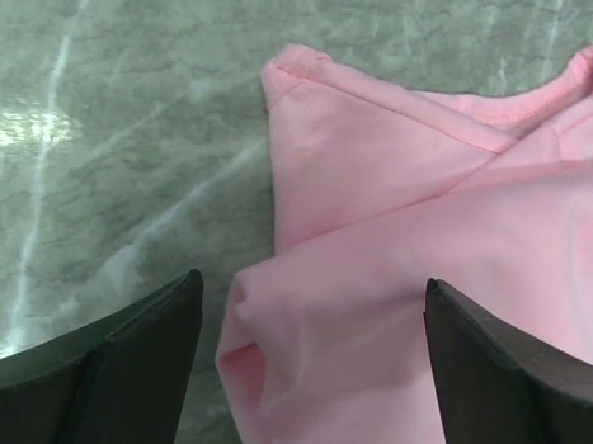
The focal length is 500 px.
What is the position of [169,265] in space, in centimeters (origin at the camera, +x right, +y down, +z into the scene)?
(-4.3, 1.5, 17.2)

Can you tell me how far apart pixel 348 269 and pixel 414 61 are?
97mm

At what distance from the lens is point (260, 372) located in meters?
0.169

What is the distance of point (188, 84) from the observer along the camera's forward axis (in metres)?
0.170

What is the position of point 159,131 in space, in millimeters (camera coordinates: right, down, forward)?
(-45, -30, 168)

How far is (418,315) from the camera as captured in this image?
0.535ft

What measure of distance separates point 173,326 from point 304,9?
12.3 cm

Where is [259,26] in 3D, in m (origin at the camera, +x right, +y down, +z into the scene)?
(-0.013, -0.069, 0.177)

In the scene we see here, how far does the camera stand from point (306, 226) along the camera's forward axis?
0.582ft

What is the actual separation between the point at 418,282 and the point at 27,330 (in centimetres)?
12.4

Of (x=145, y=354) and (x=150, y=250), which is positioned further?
(x=150, y=250)

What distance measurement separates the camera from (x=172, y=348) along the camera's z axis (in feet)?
0.409

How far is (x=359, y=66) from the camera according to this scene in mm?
192

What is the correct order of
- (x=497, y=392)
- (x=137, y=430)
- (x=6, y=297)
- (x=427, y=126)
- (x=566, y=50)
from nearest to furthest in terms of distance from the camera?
(x=497, y=392) → (x=137, y=430) → (x=6, y=297) → (x=427, y=126) → (x=566, y=50)

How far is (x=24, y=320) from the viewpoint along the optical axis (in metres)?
0.158

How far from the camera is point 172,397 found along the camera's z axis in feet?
0.407

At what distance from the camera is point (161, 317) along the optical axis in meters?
0.118

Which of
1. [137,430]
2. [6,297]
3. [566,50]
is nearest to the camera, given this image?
[137,430]

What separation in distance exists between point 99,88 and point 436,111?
4.79 inches

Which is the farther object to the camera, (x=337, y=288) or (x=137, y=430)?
(x=337, y=288)

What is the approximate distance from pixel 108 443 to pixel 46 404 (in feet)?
0.077

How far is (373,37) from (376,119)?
0.035 metres

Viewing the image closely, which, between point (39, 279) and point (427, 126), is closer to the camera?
point (39, 279)
